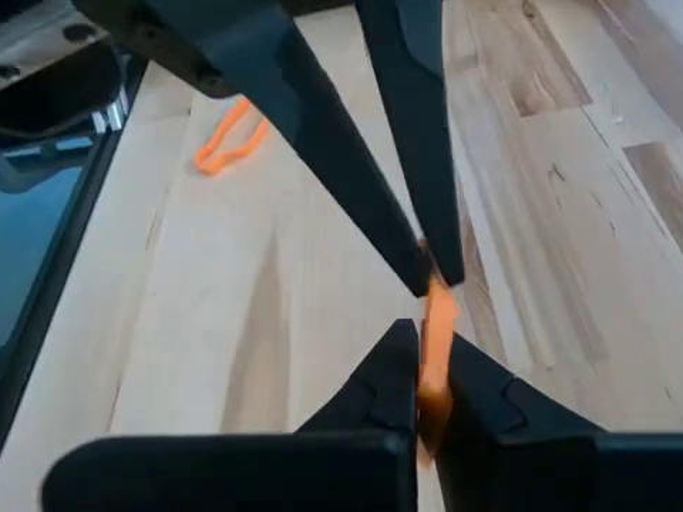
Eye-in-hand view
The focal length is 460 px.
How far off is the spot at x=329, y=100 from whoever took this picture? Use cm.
Approximately 8.4 cm
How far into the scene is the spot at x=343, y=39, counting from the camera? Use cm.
Approximately 36.0 cm
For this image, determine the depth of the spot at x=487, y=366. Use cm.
Approximately 7.6 cm
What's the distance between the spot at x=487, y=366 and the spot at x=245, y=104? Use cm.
Approximately 30.0 cm
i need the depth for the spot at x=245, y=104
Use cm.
Approximately 33.3 cm
